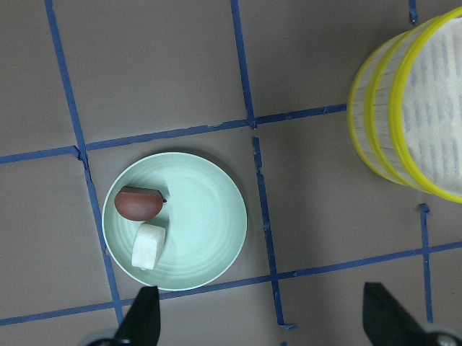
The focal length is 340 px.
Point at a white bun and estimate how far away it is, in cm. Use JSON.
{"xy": [149, 246], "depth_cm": 45.1}
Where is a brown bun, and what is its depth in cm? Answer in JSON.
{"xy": [138, 204], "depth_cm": 45.0}
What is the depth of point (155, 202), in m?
0.456
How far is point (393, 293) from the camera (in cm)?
55.5
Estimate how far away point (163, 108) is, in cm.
47.1
